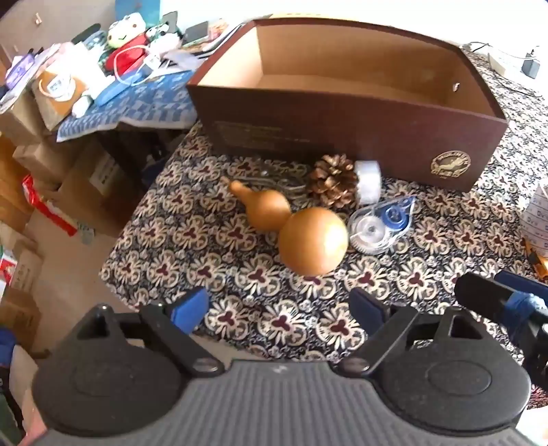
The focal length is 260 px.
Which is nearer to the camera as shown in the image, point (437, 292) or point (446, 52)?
point (437, 292)

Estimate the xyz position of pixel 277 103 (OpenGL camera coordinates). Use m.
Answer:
(-0.004, 0.105, -0.196)

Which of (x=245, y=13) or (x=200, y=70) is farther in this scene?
(x=245, y=13)

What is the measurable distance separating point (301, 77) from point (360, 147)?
20.3 centimetres

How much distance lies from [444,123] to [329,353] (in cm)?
21.0

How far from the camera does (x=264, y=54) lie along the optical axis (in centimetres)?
31.8

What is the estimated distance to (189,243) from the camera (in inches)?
9.76

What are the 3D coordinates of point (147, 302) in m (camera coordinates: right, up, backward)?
(-0.135, -0.074, -0.223)

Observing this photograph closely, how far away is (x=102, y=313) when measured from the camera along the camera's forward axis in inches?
3.08

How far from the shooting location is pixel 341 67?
310mm

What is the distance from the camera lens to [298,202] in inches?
10.08

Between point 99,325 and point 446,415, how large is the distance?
0.114m

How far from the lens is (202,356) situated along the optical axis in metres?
0.064

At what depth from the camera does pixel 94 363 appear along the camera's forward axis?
50 millimetres

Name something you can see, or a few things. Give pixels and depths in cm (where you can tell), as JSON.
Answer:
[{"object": "pinecone", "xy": [332, 180], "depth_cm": 22.5}, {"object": "golden gourd", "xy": [291, 226], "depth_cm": 19.0}, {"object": "clear correction tape dispenser", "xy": [384, 223]}, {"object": "small tape roll", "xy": [368, 180], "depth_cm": 21.6}, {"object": "open brown box", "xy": [343, 137], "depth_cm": 21.5}, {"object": "patterned desk", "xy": [192, 237], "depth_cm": 25.1}]

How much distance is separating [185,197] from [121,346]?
0.766 ft

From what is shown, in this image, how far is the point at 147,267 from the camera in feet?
0.787
